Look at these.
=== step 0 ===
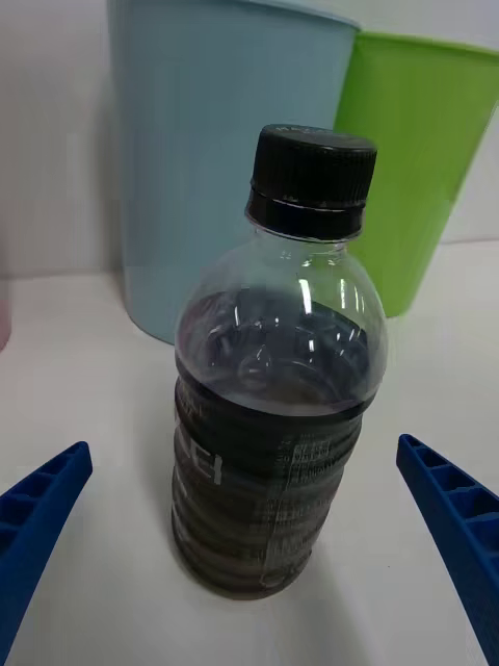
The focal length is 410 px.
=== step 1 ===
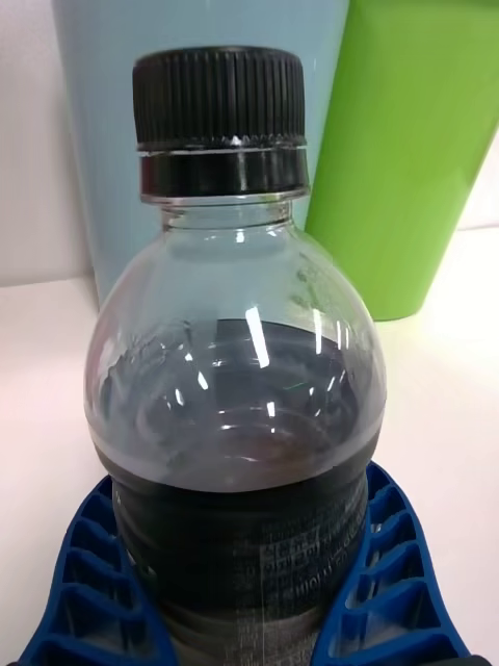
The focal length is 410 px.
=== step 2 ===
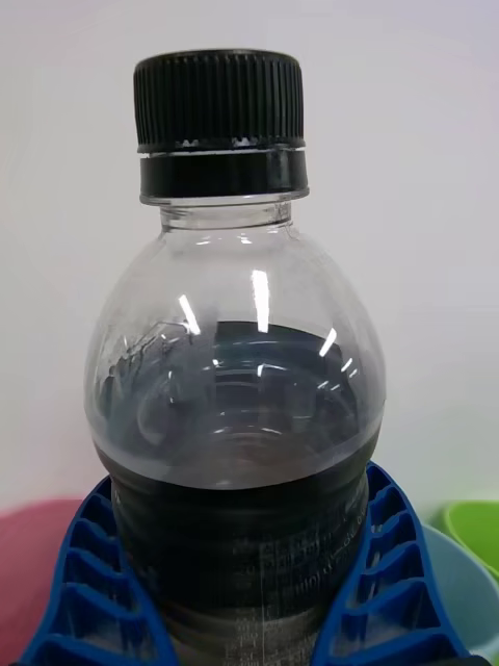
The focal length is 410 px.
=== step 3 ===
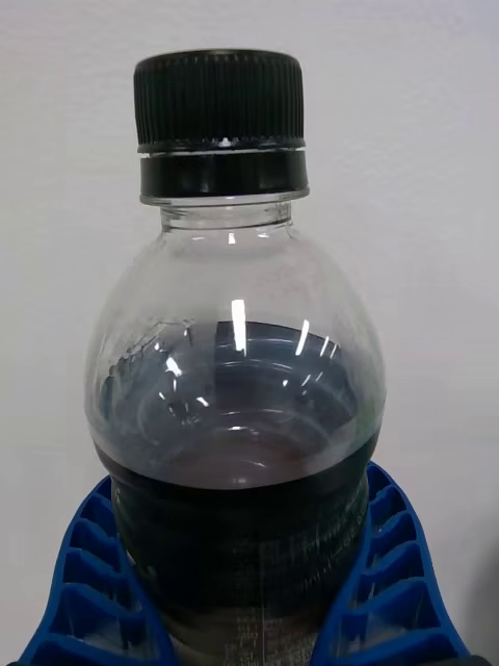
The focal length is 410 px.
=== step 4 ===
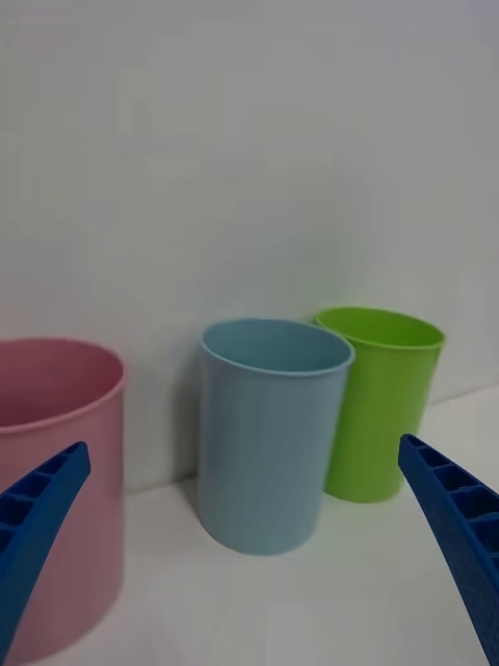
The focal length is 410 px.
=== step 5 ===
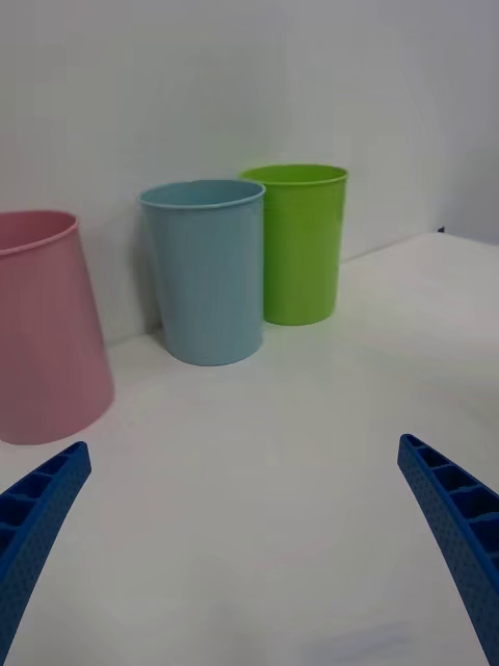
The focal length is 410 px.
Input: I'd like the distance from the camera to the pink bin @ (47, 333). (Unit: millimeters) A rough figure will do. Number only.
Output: 404
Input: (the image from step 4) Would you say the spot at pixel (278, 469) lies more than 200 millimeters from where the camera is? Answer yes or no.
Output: Yes
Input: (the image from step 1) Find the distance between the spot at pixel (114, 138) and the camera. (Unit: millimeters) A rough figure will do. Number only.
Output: 201
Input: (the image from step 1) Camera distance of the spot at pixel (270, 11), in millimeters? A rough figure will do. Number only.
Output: 167
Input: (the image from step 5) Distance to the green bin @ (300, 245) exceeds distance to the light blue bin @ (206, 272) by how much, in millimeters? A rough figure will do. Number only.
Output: 85
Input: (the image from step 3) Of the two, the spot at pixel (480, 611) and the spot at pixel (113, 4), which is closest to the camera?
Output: spot at pixel (113, 4)
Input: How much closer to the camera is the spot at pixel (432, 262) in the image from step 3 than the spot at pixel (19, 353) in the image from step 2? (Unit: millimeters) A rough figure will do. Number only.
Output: 131
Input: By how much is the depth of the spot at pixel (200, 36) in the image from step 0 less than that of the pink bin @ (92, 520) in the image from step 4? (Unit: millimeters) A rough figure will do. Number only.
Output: 115
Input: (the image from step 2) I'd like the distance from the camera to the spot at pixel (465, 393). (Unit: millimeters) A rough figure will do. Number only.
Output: 412
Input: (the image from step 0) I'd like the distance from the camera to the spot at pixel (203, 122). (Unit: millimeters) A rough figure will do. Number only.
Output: 227
